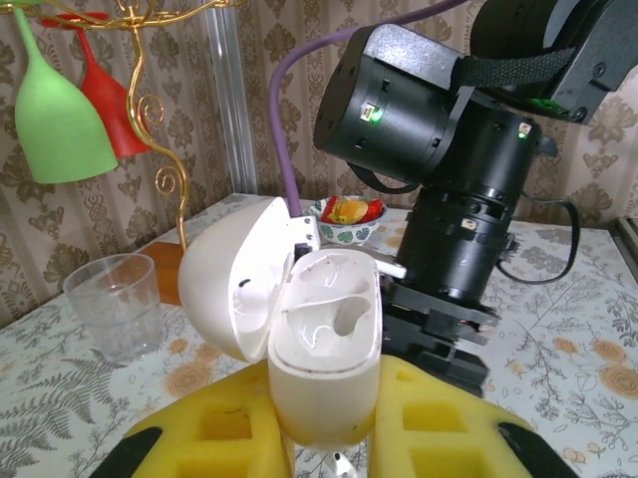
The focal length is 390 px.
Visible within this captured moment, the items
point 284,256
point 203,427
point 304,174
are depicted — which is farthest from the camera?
point 304,174

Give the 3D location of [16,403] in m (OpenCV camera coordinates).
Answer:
(-0.285, 0.153, 0.358)

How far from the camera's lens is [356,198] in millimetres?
643

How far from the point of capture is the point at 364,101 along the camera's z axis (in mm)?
180

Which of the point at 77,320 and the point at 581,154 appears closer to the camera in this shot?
the point at 77,320

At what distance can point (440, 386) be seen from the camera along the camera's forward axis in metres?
0.074

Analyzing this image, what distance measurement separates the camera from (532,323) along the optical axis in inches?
16.57

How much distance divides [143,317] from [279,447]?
0.376 m

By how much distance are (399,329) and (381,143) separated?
0.306ft

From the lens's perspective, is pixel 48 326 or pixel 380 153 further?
pixel 48 326

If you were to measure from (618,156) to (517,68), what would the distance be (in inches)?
22.87

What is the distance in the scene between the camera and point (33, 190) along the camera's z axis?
0.493 metres

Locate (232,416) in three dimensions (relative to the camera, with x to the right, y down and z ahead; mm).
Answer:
(-16, 31, 68)

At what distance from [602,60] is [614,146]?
554 mm

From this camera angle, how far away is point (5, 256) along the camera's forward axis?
0.472 meters

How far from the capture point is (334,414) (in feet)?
0.212

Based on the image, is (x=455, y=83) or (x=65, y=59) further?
(x=65, y=59)

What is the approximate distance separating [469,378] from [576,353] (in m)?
0.258

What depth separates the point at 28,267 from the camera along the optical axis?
1.634ft

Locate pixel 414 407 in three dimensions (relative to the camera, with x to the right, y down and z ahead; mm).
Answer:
(17, 30, 70)

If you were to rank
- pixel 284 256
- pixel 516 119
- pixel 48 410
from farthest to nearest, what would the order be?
1. pixel 48 410
2. pixel 516 119
3. pixel 284 256

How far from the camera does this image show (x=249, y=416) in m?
0.066

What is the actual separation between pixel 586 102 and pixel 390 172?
0.098 metres
